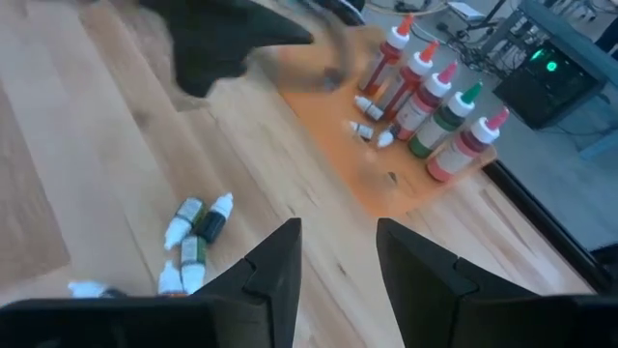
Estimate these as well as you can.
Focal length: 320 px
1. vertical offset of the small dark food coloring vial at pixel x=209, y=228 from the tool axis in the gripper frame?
The up/down move of the end effector in its own frame that lines it up with the small dark food coloring vial at pixel x=209, y=228 is 0.079 m down.
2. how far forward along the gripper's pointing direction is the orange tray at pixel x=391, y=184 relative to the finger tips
0.235 m.
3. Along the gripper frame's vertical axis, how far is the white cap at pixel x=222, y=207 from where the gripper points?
The TCP, moving up or down in the gripper frame to center on the white cap at pixel x=222, y=207, needs to go 0.070 m down.
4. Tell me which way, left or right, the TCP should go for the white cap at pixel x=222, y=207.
The white cap at pixel x=222, y=207? left.
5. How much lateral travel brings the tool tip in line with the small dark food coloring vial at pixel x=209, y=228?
For the small dark food coloring vial at pixel x=209, y=228: 0.096 m to the left.
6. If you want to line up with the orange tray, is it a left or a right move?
Right, judging by the image.
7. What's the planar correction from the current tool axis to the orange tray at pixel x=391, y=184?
Aligning the claw with the orange tray at pixel x=391, y=184 in the gripper's frame takes 0.081 m to the right and 0.079 m down.
